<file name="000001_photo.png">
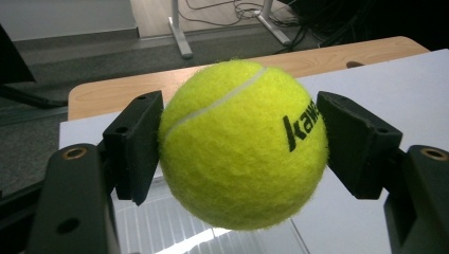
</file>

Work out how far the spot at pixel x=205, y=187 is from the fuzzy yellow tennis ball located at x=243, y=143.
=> The straight-line distance between the spot at pixel x=205, y=187 and the fuzzy yellow tennis ball located at x=243, y=143 is 1.7 cm.
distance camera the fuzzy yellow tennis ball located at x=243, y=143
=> Measured from the camera, the fuzzy yellow tennis ball located at x=243, y=143 is 5.9 cm away.
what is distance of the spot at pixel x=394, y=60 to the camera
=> Looking through the camera, the spot at pixel x=394, y=60 is about 49.1 cm away.
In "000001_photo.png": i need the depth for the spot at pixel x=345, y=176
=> The spot at pixel x=345, y=176 is at a depth of 8.7 cm.
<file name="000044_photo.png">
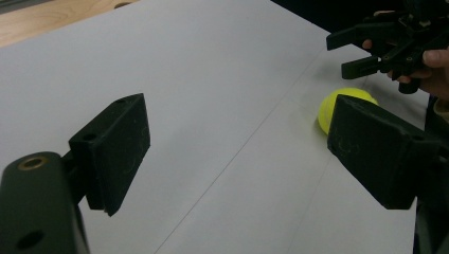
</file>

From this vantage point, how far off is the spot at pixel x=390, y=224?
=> The camera sees the spot at pixel x=390, y=224 at a depth of 24.4 cm.
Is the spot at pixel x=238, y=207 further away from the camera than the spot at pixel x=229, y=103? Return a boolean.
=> false
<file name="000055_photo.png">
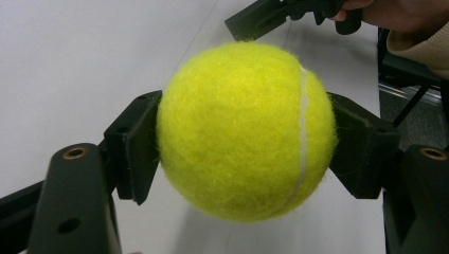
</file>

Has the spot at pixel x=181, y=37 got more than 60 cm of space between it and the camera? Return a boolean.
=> false
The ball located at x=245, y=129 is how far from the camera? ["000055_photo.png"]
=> In camera coordinates, the ball located at x=245, y=129 has a depth of 5.8 cm.
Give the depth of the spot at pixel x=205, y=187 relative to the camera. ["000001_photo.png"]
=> Measured from the camera, the spot at pixel x=205, y=187 is 6.4 cm away.
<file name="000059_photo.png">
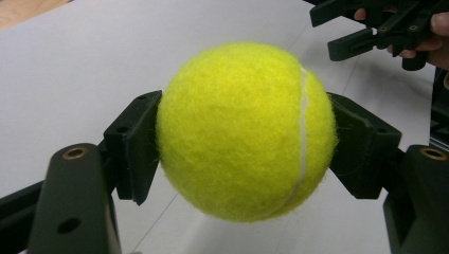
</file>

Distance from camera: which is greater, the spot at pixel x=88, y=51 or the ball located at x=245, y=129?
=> Of the pair the spot at pixel x=88, y=51 and the ball located at x=245, y=129, the one farther out is the spot at pixel x=88, y=51.
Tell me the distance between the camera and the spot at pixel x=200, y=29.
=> The spot at pixel x=200, y=29 lies at roughly 33.5 cm from the camera.
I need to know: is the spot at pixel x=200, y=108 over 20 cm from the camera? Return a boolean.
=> false
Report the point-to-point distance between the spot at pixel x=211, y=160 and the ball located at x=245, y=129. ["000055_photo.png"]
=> The ball located at x=245, y=129 lies at a distance from the spot at pixel x=211, y=160 of about 1.3 cm.
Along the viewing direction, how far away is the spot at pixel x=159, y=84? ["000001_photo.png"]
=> The spot at pixel x=159, y=84 lies at roughly 40.0 cm from the camera.
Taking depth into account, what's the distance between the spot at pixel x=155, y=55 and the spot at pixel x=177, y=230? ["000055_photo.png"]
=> The spot at pixel x=155, y=55 and the spot at pixel x=177, y=230 are 16.1 cm apart.
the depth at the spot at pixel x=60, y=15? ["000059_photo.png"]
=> Measured from the camera, the spot at pixel x=60, y=15 is 31.5 cm away.
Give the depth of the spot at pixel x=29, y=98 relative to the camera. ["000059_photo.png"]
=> The spot at pixel x=29, y=98 sits 23.2 cm from the camera.
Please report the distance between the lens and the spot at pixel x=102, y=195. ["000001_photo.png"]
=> The spot at pixel x=102, y=195 is at a depth of 5.7 cm.
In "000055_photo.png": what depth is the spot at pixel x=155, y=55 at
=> The spot at pixel x=155, y=55 appears at a camera distance of 22.5 cm.
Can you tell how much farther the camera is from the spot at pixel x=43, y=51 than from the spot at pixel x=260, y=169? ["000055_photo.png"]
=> Behind the spot at pixel x=260, y=169, at a greater camera distance, sits the spot at pixel x=43, y=51, by 14.8 cm.
